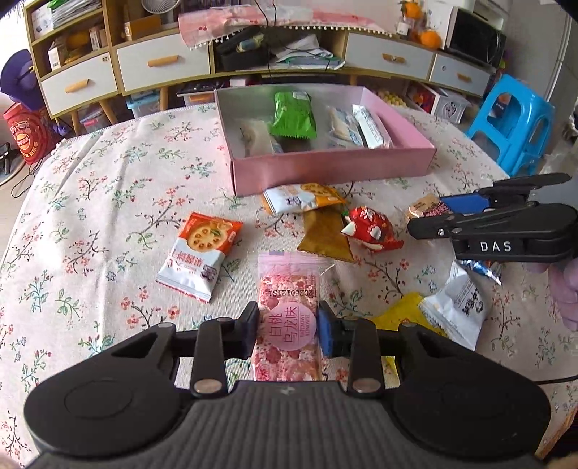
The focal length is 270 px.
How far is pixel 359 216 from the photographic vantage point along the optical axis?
208 millimetres

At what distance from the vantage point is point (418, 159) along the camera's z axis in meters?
0.29

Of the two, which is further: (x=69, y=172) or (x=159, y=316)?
(x=69, y=172)

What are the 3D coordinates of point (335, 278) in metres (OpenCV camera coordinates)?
(0.040, 0.027, 0.216)

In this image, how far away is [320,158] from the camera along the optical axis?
10.05 inches

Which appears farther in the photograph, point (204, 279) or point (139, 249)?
point (139, 249)

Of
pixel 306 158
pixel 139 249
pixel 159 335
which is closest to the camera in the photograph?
pixel 159 335

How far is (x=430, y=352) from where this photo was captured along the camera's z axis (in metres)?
0.08

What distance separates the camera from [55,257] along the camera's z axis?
206 millimetres

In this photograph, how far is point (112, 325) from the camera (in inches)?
6.94

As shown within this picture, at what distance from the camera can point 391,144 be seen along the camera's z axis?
316 millimetres

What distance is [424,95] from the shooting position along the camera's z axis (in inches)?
46.64

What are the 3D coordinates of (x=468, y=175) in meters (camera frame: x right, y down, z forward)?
(0.281, -0.109, 0.337)

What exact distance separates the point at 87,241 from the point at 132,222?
0.06 metres

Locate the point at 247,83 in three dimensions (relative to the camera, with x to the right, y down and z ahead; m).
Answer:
(-0.160, -0.671, 0.966)

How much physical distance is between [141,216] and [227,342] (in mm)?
203

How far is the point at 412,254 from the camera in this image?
0.24 metres

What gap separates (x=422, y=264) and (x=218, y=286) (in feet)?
0.61

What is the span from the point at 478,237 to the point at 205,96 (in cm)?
112.8

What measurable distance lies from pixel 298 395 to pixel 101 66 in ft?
3.96

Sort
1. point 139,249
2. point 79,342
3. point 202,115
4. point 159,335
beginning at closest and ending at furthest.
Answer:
1. point 159,335
2. point 79,342
3. point 139,249
4. point 202,115

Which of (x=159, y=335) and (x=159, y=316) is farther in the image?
(x=159, y=316)

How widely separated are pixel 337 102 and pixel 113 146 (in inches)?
14.53
